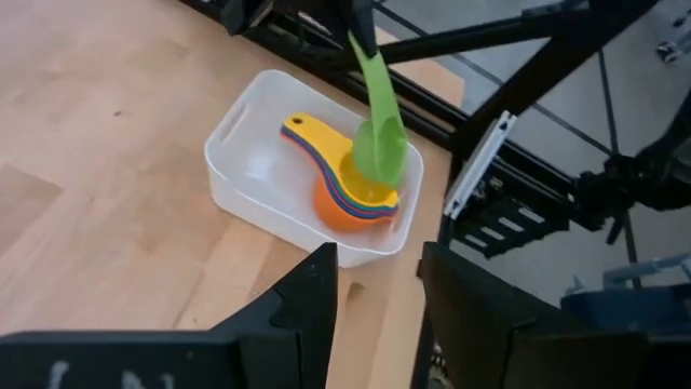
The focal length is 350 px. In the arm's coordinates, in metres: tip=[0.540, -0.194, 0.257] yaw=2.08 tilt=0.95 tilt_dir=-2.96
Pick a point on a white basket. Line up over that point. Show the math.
White basket: pixel (262, 174)
Spot straight below the gripper: (244, 350)
Offset right in the image ≈ -0.008 m (measured in the arm's xy plane; from this camera angle, the point appears right of the landing spot)
Offset up in the image ≈ 0.180 m
Image right, in the arm's axes = (cos(yaw), sin(yaw)) = (cos(2.08), sin(2.08)) = (-0.487, 0.873)
Image up, in the arm's axes = (-sin(yaw), cos(yaw)) = (-0.873, -0.487)
Move = offset right · image right + offset up · image up = -0.008 · (-0.487, 0.873) + 0.180 · (-0.873, -0.487) = (-0.153, -0.095) m
New position = tip + move = (0.540, -0.194) + (-0.153, -0.095) = (0.387, -0.289) m
Distance to move = √((-0.153)² + (-0.095)²) = 0.180 m
Lined up before the move (within 0.02 m)? 0.180 ≥ 0.02, so no
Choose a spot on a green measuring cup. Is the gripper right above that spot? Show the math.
Green measuring cup: pixel (380, 142)
Spot straight below the gripper: (244, 350)
Offset right in the image ≈ 0.071 m
Offset up in the image ≈ 0.158 m
Image right, in the arm's axes = (cos(yaw), sin(yaw)) = (cos(2.08), sin(2.08)) = (-0.487, 0.873)
Image up, in the arm's axes = (-sin(yaw), cos(yaw)) = (-0.873, -0.487)
Move = offset right · image right + offset up · image up = 0.071 · (-0.487, 0.873) + 0.158 · (-0.873, -0.487) = (-0.173, -0.015) m
New position = tip + move = (0.540, -0.194) + (-0.173, -0.015) = (0.367, -0.209) m
Distance to move = √((-0.173)² + (-0.015)²) = 0.174 m
Lined up (within 0.02 m)? 0.174 ≥ 0.02, so no
